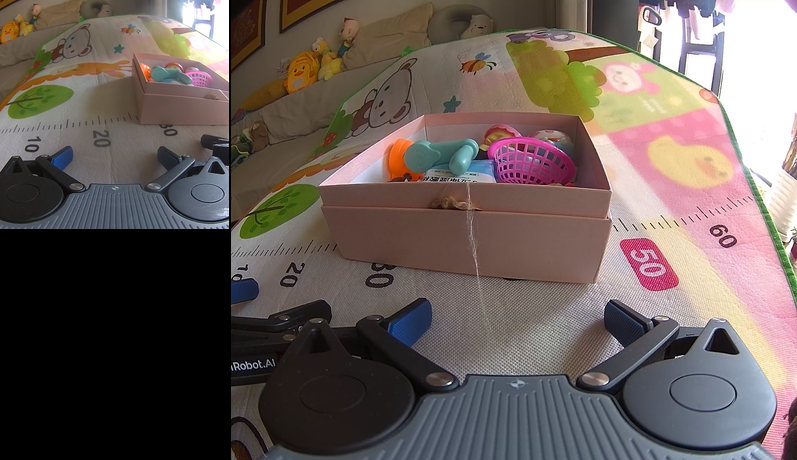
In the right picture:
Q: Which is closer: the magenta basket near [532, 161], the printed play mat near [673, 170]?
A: the magenta basket
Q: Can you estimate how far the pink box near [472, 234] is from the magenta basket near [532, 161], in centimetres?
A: 10 centimetres
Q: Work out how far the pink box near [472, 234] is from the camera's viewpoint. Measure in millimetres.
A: 154 millimetres
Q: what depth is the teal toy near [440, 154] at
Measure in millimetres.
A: 223 millimetres
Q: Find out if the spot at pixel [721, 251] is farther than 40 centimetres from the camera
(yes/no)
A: no
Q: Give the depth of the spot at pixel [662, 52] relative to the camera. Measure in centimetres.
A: 238 centimetres
